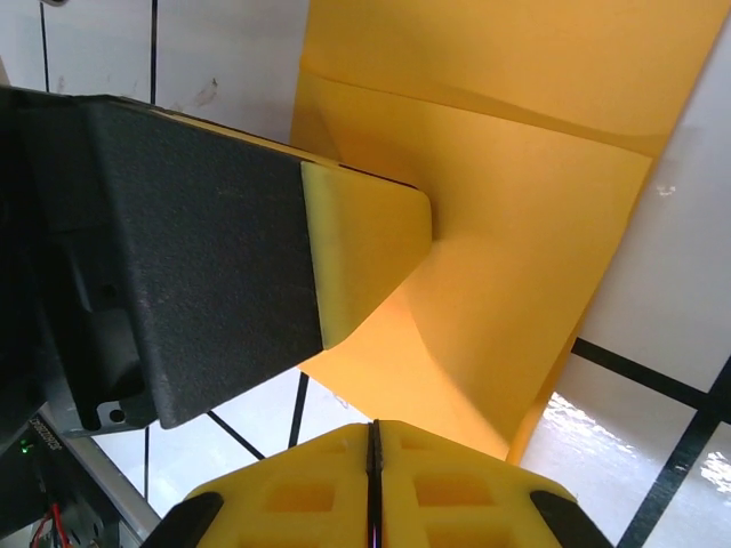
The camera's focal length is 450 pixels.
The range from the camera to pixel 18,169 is 7.5 cm.
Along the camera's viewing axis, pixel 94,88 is 20.3 cm out.
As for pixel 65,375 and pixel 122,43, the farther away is pixel 122,43.
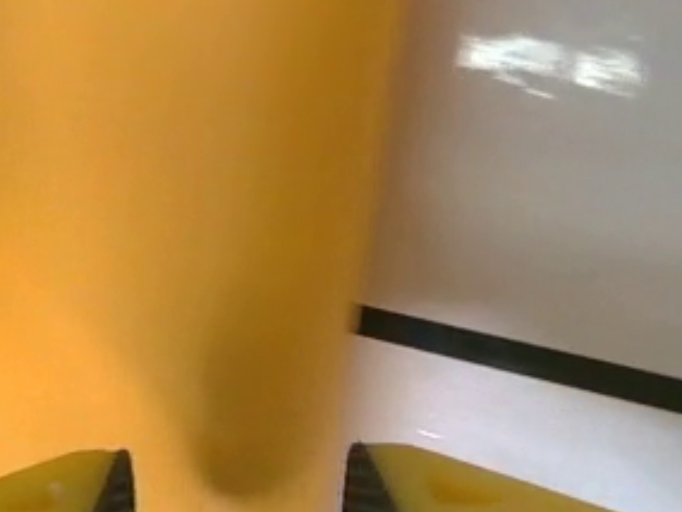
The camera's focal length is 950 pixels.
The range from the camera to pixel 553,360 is 11.2 cm.
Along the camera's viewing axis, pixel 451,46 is 10.6 cm out.
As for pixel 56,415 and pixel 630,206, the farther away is pixel 56,415.
